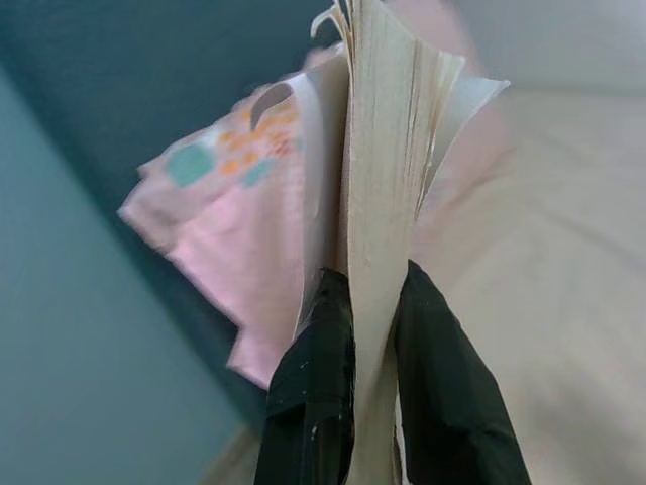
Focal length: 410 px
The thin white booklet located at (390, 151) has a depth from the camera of 0.083 m.
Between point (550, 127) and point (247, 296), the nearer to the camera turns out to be point (247, 296).
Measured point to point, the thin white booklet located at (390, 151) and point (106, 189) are 0.445 m apart.
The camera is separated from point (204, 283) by 0.459 m.
